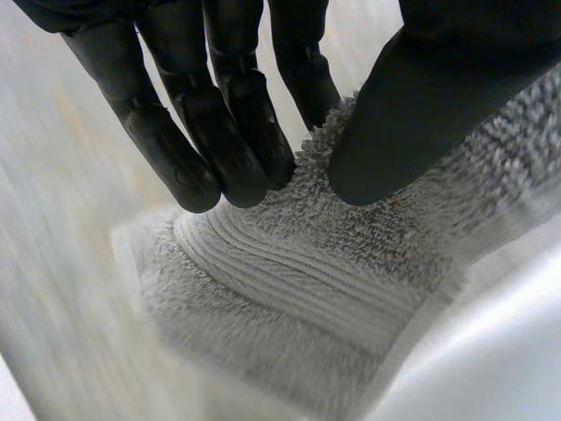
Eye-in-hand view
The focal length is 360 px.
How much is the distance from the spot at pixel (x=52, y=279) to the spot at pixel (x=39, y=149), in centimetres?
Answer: 19.6 centimetres.
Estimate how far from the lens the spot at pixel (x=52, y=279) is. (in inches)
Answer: 21.1 inches.
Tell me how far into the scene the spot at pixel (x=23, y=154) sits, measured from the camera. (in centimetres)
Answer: 53.8 centimetres.
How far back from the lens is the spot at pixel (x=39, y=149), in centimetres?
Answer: 54.3 centimetres.
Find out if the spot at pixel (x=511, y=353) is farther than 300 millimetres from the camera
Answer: Yes.
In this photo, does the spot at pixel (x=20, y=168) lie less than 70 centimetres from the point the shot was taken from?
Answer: Yes.
